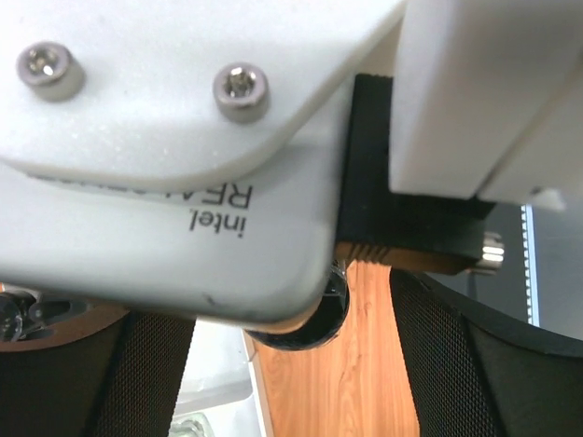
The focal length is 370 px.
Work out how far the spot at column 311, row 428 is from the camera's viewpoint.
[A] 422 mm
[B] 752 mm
[A]
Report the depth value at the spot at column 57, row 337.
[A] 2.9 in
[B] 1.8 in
[A]
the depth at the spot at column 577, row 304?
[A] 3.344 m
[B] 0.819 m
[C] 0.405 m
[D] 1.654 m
[C]
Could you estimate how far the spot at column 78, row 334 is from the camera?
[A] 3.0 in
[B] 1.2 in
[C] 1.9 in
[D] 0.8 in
[A]
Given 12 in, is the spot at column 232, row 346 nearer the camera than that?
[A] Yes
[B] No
[B]
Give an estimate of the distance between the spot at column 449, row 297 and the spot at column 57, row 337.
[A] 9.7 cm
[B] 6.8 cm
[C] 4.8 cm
[A]
